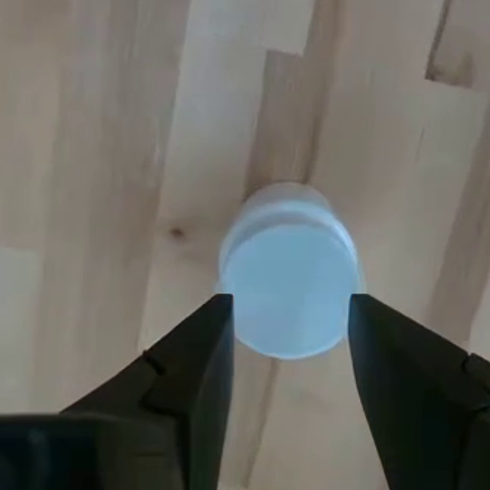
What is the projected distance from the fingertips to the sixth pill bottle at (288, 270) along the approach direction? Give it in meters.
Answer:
0.010 m
